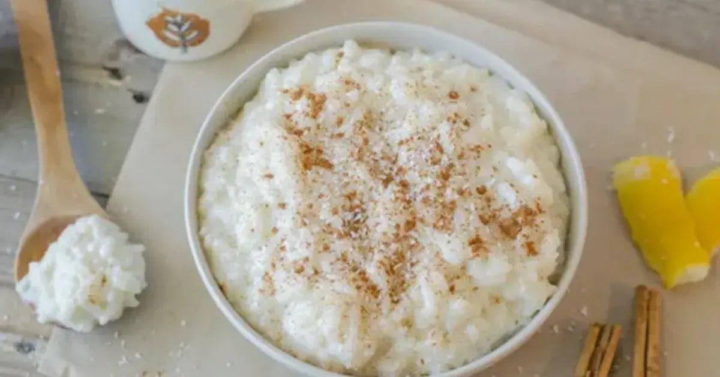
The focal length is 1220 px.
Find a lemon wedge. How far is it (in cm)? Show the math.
Location: (660, 218)
Edge pixels: (633, 158), (689, 282)
Apparent size = √((689 - 633)² + (282 - 158)²) = 136 px
Physical size ≈ 5.2 cm
Depth = focal length × physical size / apparent size = 1220 × 5.2 / 136 = 46.6 cm
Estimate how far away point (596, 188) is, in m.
0.484
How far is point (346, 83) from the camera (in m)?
0.443
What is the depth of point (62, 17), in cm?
51.7
